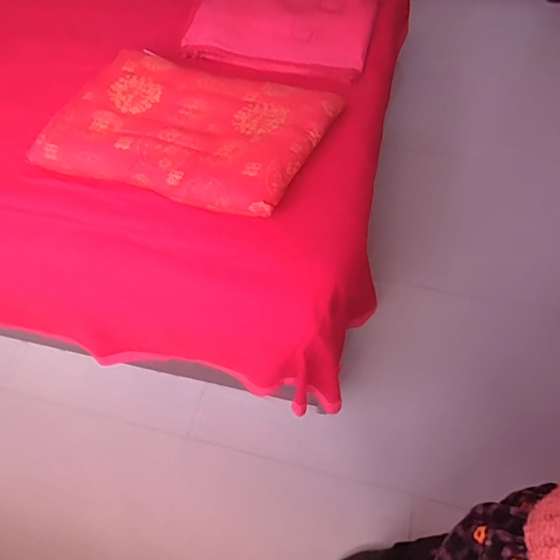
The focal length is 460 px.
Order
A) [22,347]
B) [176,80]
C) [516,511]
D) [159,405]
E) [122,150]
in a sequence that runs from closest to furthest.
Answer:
[516,511]
[122,150]
[176,80]
[159,405]
[22,347]

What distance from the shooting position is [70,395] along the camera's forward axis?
1.31 meters

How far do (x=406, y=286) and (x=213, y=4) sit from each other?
1.02m

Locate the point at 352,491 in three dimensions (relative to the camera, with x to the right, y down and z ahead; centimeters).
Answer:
(18.6, 54.5, 118.0)

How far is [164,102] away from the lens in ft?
3.51

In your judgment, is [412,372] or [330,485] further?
[412,372]

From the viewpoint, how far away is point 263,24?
1315 mm

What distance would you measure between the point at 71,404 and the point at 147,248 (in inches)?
24.85

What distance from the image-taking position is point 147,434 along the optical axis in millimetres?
1266

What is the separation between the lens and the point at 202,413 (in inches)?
50.02

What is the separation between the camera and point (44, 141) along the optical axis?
1026mm

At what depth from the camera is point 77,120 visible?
3.364ft

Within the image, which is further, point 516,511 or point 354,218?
point 354,218

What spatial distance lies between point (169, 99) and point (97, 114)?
167 mm

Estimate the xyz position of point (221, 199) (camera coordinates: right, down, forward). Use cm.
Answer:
(-11.5, -15.7, 89.8)

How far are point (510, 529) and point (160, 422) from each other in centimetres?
115.0

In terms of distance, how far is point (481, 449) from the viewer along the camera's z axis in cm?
135.9

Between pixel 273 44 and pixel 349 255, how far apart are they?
0.66 m

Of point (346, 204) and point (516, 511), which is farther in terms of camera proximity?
point (346, 204)

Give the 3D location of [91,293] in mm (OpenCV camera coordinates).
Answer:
(-406, 28, 989)

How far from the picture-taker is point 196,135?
982 millimetres

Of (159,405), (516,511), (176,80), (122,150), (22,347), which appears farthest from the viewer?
(22,347)

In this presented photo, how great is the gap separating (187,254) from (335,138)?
16.91 inches
